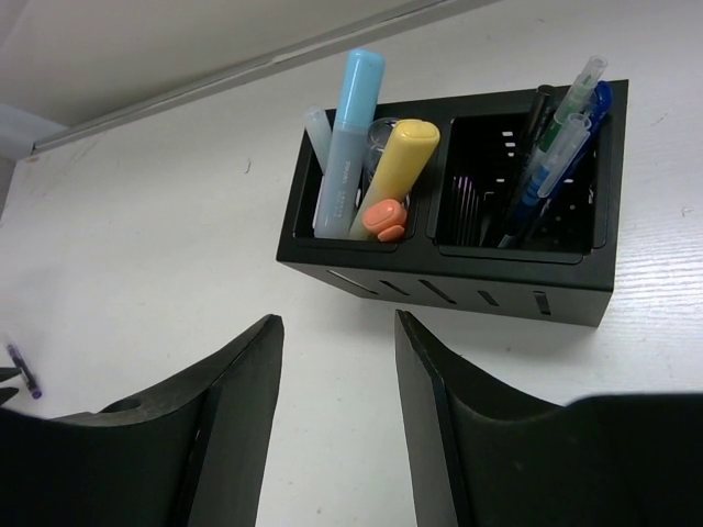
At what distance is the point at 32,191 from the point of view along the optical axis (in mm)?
701

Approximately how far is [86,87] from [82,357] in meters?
0.402

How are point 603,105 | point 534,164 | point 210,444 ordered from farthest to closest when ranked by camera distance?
point 534,164, point 603,105, point 210,444

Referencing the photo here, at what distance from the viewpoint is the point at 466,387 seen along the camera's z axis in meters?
0.083

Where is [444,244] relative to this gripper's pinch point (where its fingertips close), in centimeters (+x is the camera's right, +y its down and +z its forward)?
(5.6, -3.2, 9.5)

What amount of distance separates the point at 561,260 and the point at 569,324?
12.9cm

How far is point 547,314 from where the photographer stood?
281mm

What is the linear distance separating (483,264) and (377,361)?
17.5 centimetres

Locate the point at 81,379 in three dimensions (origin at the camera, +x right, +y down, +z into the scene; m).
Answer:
(-0.333, 0.138, 0.526)

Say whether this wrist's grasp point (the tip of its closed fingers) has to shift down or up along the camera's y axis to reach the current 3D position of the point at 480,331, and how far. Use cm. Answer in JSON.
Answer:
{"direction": "down", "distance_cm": 3.0}

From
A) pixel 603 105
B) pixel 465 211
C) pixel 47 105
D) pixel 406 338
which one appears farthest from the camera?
pixel 47 105

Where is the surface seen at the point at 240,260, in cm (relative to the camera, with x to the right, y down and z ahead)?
(-12.1, -0.6, 46.1)

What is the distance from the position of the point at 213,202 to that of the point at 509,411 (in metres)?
0.482

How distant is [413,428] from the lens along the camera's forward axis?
10.9 centimetres

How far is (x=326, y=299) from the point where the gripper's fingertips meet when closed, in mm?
254

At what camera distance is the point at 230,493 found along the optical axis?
8.8 centimetres

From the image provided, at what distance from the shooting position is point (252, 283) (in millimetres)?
445

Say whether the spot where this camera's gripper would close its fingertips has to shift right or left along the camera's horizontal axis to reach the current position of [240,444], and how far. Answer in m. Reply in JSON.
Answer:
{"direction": "left", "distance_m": 0.020}

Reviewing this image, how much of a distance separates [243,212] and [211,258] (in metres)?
0.062

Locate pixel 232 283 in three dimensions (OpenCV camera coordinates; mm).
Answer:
(-128, 18, 458)

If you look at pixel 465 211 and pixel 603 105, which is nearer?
pixel 603 105

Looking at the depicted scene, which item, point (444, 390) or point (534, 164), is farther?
point (534, 164)

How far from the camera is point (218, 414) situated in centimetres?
8.1

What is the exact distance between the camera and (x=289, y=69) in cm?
50.6

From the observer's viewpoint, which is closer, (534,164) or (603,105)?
(603,105)

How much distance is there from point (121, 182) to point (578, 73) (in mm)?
562

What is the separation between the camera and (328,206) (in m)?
0.270
